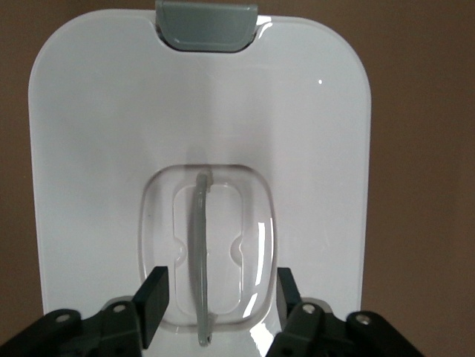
Determine whether the grey clip located at (190, 26) is positioned to the right of the gripper in the frame.
a. Yes
b. No
-> b
How far should the end effector advance along its axis to be level with the grey clip located at (190, 26)?
a. 1.2 inches
b. 0.6 inches
-> a
how about the grey clip located at (190, 26), up or down from the tool axis in the gripper cam?
a. down
b. up
-> b
